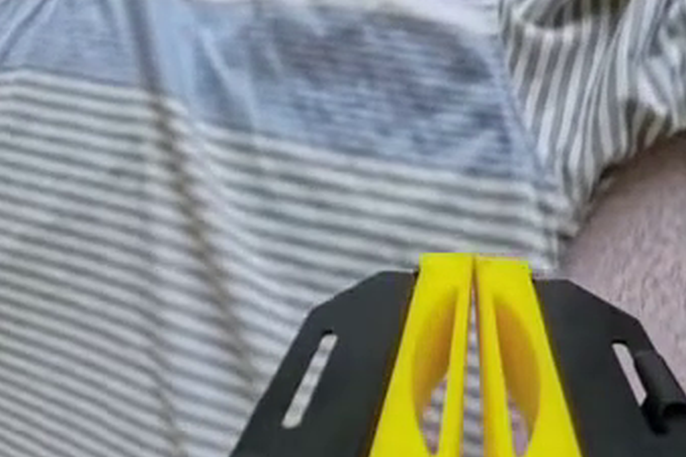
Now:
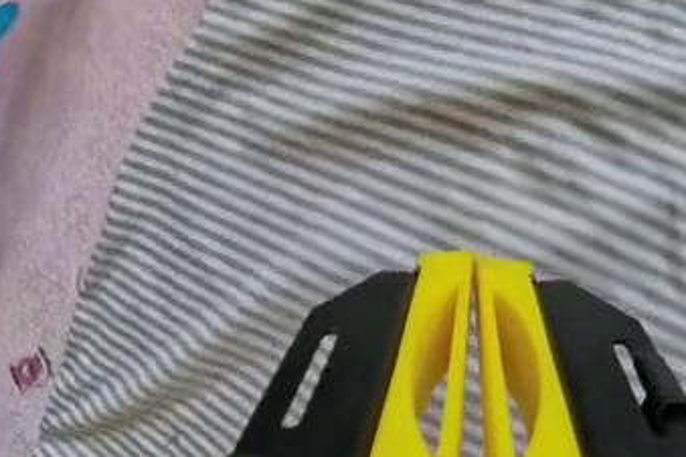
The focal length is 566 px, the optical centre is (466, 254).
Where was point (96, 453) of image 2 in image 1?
out of view
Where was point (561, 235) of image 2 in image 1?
out of view
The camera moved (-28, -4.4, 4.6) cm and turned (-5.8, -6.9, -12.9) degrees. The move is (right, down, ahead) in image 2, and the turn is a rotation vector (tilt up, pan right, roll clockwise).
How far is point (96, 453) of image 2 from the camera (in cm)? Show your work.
In image 1: out of view, so can't triangulate
Depth by eye ≈ 27.2 cm
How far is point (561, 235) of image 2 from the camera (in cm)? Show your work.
In image 1: out of view, so can't triangulate
Depth by eye ≈ 21.8 cm
